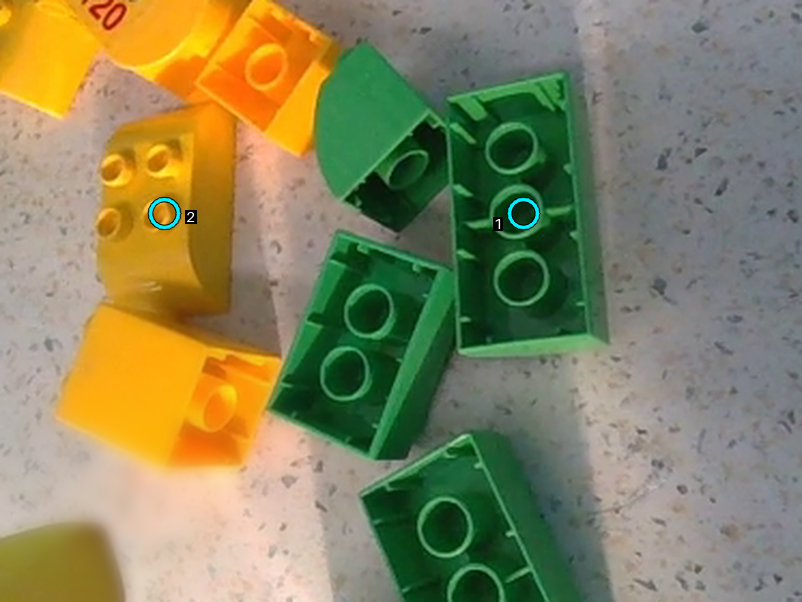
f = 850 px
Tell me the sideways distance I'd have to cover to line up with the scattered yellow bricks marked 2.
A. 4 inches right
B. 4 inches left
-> B.
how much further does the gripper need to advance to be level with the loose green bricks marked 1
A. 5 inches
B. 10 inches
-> A.
